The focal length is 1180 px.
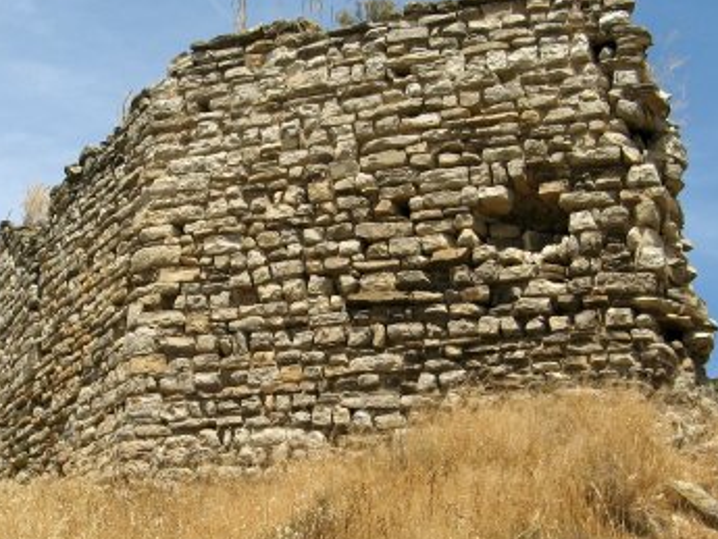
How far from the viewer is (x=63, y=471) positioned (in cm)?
1059

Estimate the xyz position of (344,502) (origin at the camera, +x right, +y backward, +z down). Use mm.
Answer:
(-85, -7015, 1391)

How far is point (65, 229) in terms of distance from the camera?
38.6 feet

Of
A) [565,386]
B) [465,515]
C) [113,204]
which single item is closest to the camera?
[465,515]

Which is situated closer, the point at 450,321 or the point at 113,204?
the point at 450,321

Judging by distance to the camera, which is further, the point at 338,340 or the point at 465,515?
the point at 338,340

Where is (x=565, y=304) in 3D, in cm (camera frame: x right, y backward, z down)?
(151, -888, 27)

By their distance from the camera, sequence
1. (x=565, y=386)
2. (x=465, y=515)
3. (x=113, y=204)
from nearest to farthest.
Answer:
(x=465, y=515), (x=565, y=386), (x=113, y=204)

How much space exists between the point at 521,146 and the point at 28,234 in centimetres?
629

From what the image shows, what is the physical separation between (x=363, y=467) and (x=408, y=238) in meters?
2.01

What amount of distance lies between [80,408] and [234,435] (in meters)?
1.99

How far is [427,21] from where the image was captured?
9721 millimetres

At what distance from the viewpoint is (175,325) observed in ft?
31.2

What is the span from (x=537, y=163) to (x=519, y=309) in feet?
3.70

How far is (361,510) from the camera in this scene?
6865 mm

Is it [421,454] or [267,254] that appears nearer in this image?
[421,454]

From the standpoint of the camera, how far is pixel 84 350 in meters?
10.6

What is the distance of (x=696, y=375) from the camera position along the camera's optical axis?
8.97 m

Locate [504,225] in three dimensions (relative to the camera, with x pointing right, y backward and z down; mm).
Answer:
(1115, -9257, -332)

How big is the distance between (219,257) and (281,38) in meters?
1.99

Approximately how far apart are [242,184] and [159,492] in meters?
2.64

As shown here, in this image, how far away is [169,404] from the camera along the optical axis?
9.30 m

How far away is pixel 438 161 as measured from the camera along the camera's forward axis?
936cm
